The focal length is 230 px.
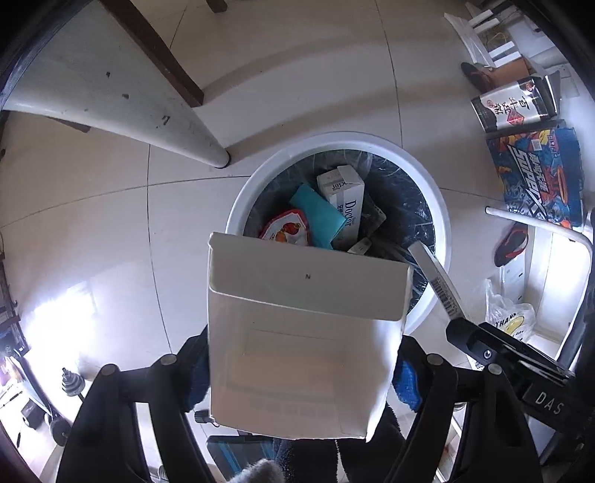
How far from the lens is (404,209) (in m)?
0.265

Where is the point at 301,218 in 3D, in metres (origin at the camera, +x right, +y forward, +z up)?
(0.002, 0.276, 0.043)

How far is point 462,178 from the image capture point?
19.01 inches

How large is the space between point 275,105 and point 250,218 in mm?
347

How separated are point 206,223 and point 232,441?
0.655 m

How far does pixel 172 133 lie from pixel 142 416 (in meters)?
1.008

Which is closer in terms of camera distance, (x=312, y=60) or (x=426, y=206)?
(x=426, y=206)

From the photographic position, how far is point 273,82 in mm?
403

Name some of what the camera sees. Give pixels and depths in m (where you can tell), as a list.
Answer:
- teal pack (319, 215): 0.272 m
- plastic bag (510, 319)
- red snack wrapper (286, 230): 0.280 m
- open white-and-green medicine carton (297, 334)
- black-and-red slipper (511, 245)
- white trash bin (438, 208): 0.210 m

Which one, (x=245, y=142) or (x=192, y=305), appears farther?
(x=192, y=305)

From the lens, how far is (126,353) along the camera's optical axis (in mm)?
506

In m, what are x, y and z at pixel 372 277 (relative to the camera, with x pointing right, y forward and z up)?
(0.026, 0.078, -0.009)

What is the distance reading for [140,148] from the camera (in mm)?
404

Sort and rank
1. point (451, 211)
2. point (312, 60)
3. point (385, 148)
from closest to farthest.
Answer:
point (385, 148), point (312, 60), point (451, 211)

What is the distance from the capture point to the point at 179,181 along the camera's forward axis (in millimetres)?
434

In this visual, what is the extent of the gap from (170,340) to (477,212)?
936 mm

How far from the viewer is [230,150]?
430mm

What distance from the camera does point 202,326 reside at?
19.84 inches
